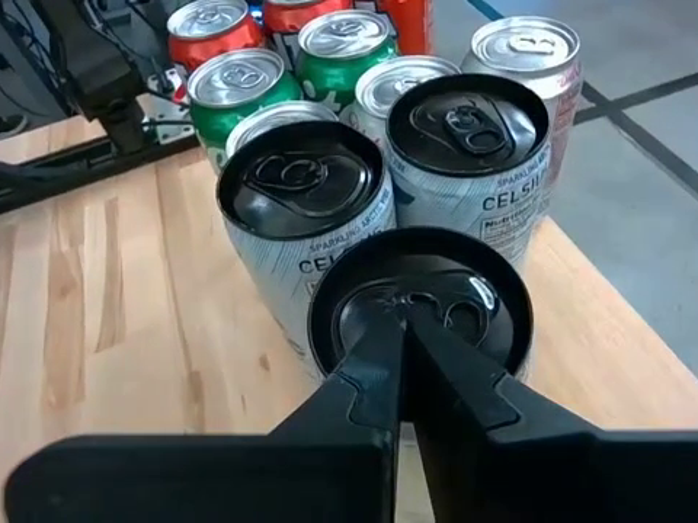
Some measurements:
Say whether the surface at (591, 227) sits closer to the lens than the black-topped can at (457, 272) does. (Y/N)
N
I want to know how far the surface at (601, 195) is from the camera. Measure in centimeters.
Depth: 155.8 cm.
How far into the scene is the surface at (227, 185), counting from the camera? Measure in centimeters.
Roughly 15.3 cm.
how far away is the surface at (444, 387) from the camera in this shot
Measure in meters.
Approximately 0.073 m.
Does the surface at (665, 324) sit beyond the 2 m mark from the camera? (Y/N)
N
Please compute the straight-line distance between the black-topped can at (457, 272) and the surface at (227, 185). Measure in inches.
Roughly 3.1 in in a straight line.
